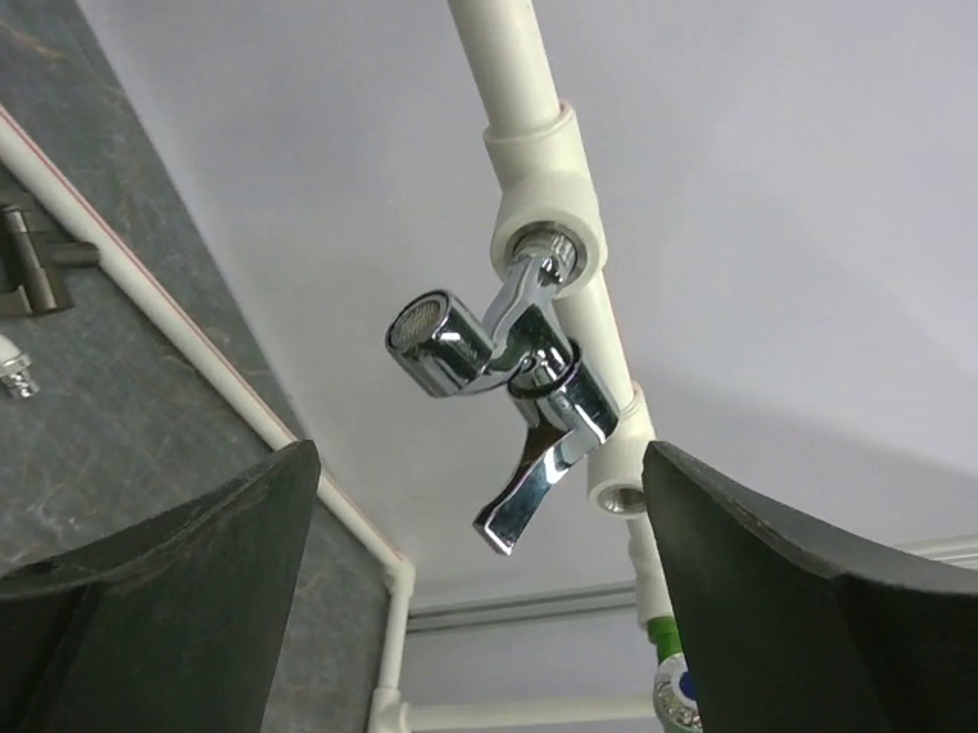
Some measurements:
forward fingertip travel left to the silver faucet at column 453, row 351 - 1.8 cm
